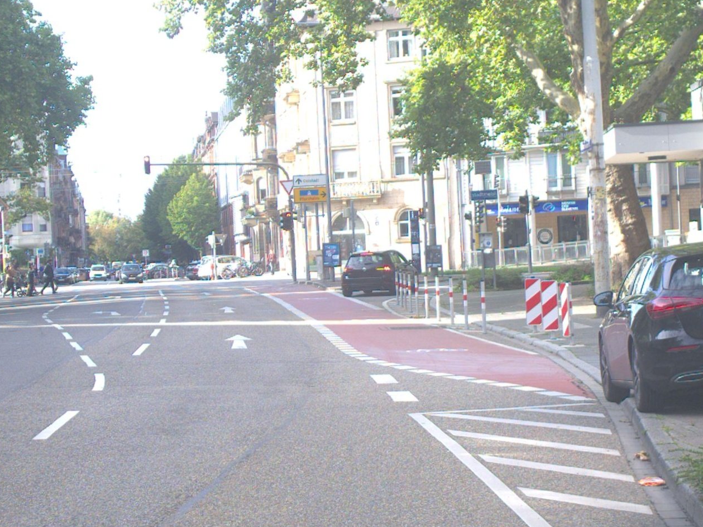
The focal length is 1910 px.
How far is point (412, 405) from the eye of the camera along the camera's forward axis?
1873cm

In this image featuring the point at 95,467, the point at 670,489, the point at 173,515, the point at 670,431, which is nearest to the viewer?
the point at 173,515

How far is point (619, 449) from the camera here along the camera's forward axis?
14369mm

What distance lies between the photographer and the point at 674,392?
15.7 metres

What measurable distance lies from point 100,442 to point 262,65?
107 feet

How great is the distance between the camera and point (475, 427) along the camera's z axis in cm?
1620

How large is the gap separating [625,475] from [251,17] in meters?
39.1

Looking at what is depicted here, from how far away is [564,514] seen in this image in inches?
427

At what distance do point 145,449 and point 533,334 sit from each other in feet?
58.1

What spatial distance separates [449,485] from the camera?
12330mm

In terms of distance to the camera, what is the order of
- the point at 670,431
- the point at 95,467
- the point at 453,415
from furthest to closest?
the point at 453,415 → the point at 670,431 → the point at 95,467

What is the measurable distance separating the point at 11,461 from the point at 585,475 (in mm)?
4153

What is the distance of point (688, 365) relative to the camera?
50.5 feet

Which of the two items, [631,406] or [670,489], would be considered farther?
[631,406]

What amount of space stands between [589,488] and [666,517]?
4.52 feet

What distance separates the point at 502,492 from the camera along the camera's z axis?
12067 millimetres

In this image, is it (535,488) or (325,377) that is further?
(325,377)

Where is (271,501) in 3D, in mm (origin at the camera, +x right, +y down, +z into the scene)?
(-486, 1428, 11515)

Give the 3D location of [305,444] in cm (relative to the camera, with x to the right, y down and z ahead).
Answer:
(-36, 140, 1493)

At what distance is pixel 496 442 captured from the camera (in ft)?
49.6

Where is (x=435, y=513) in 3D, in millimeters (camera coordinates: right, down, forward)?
(483, 1436, 11060)

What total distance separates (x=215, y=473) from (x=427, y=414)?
15.6 ft

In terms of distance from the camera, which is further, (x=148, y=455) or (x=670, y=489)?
(x=148, y=455)
